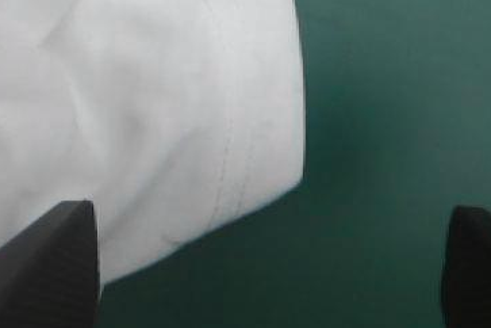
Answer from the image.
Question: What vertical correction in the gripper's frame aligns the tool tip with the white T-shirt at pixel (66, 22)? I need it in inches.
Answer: 1.2 up

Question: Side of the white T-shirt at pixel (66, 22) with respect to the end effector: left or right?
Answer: left

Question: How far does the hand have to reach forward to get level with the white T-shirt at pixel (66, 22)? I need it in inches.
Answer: 1.9

